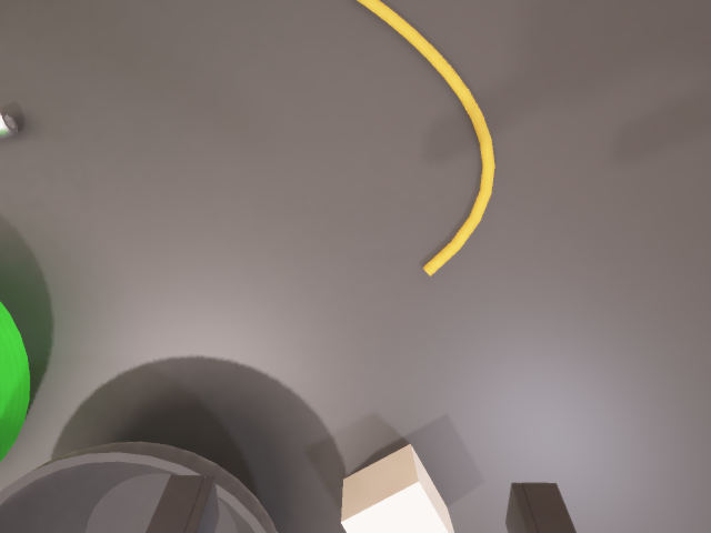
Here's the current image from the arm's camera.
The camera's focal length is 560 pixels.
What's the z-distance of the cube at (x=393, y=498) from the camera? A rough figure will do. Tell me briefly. The depth is 189 millimeters.
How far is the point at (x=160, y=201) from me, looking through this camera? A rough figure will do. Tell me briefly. Its depth is about 209 millimeters.
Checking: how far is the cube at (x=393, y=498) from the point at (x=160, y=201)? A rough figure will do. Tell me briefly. Best guess: 136 millimeters.
